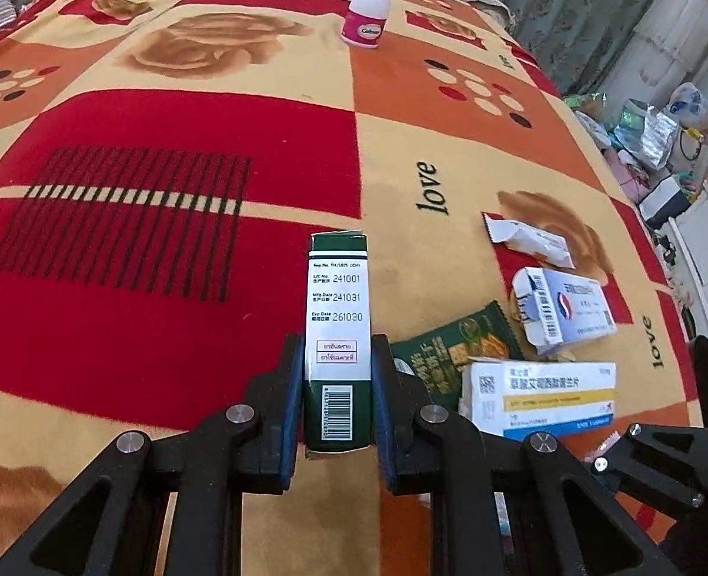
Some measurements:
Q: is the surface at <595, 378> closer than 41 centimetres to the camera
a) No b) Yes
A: b) Yes
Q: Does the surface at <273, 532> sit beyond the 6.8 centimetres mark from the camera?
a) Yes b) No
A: a) Yes
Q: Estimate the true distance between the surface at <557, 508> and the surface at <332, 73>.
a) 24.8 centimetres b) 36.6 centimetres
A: b) 36.6 centimetres
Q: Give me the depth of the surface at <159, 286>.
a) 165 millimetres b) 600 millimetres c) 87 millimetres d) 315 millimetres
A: a) 165 millimetres
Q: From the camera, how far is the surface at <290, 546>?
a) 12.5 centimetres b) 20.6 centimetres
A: a) 12.5 centimetres
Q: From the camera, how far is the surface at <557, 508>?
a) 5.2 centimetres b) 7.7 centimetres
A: a) 5.2 centimetres
